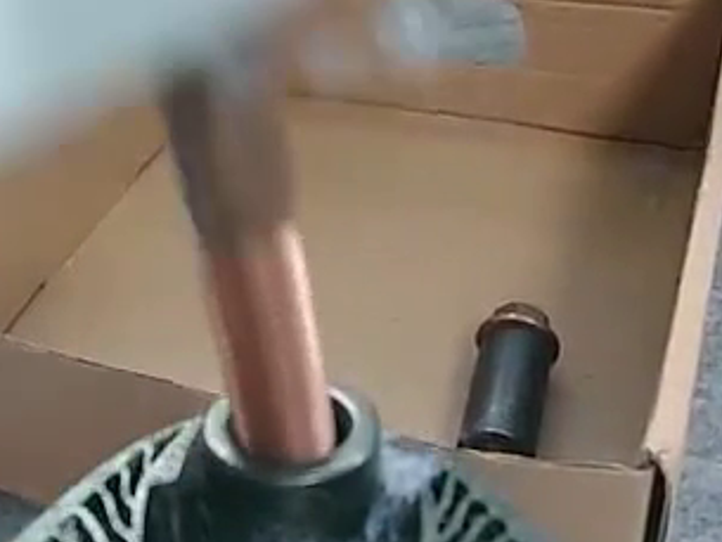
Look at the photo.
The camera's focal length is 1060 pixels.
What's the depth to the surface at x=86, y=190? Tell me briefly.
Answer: Relative to the camera, the surface at x=86, y=190 sits at a depth of 342 millimeters.
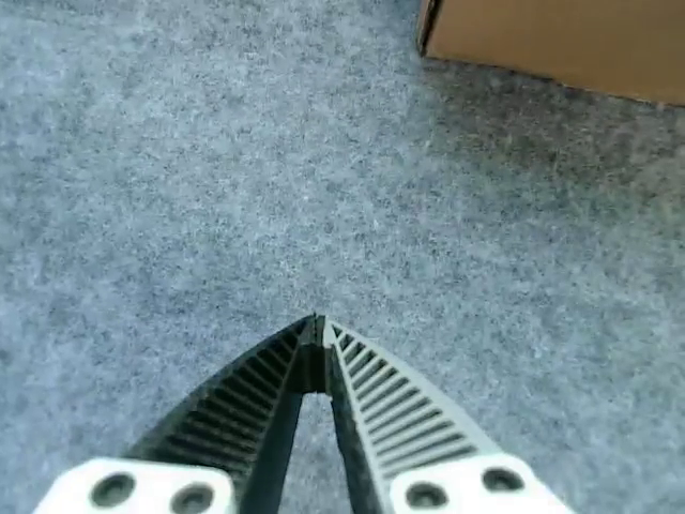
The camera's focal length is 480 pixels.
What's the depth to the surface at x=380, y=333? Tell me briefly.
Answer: Relative to the camera, the surface at x=380, y=333 sits at a depth of 145 millimeters.
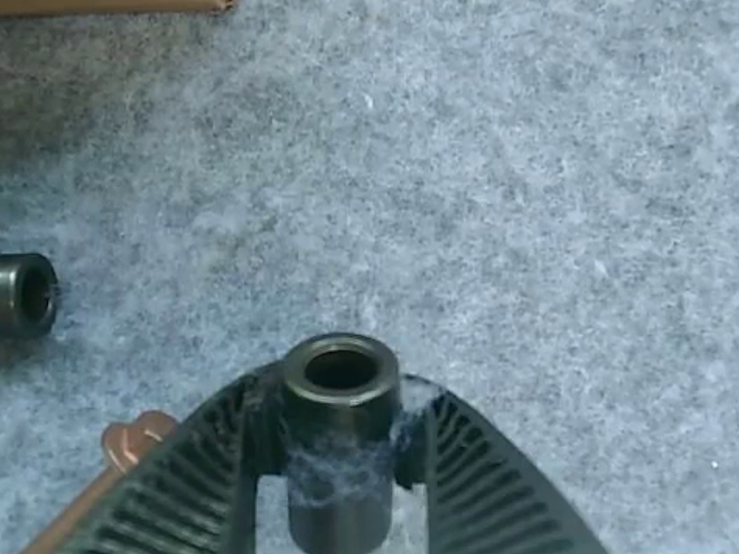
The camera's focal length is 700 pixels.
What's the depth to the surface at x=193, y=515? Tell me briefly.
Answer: Relative to the camera, the surface at x=193, y=515 sits at a depth of 91 millimeters.
